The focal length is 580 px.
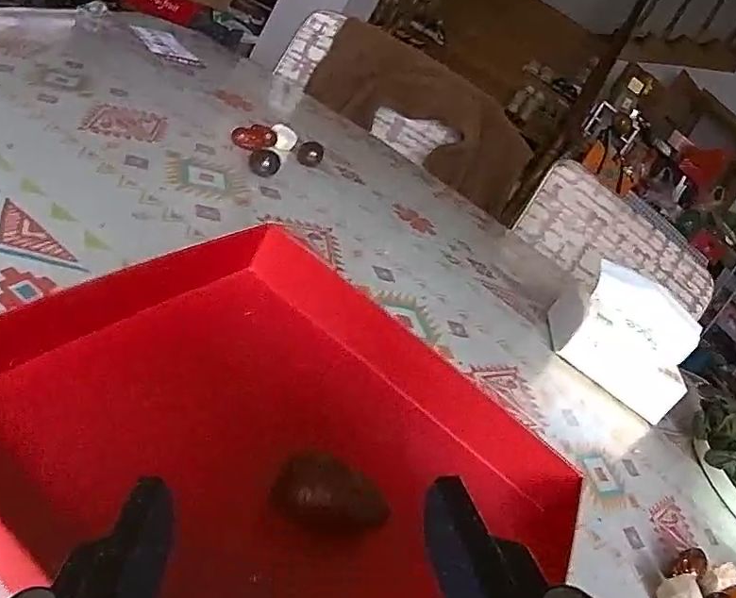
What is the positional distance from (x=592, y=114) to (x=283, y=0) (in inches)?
65.06

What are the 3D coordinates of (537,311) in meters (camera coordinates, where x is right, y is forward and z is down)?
(0.174, 0.580, 0.011)

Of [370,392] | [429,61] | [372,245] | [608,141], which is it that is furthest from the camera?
[608,141]

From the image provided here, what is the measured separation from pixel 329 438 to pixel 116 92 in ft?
1.287

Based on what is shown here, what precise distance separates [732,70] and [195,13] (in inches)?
161.87

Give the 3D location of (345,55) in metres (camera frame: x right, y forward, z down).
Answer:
(-0.031, 0.961, -0.430)

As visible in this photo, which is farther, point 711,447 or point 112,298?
point 711,447

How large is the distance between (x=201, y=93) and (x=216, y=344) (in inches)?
16.28

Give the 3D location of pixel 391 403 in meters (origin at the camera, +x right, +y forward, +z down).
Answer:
(0.013, 0.306, 0.055)

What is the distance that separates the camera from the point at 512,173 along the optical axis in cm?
99.0

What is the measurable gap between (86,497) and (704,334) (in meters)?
4.265

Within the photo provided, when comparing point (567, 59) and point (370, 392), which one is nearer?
point (370, 392)

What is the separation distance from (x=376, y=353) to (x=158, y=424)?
5.29 inches

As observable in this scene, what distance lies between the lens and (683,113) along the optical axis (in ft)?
13.221

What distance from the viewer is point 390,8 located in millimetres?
3309

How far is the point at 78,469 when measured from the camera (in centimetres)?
17.8

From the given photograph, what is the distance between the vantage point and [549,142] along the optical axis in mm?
2985

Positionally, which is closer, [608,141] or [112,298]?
[112,298]

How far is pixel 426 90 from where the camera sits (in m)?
0.955

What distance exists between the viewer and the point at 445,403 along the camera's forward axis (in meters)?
0.310

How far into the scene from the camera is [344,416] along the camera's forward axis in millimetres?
277

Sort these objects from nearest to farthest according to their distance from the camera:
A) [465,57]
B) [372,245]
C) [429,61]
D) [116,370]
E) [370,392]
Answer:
[116,370]
[370,392]
[372,245]
[429,61]
[465,57]

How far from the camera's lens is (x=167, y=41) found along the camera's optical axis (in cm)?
70.8
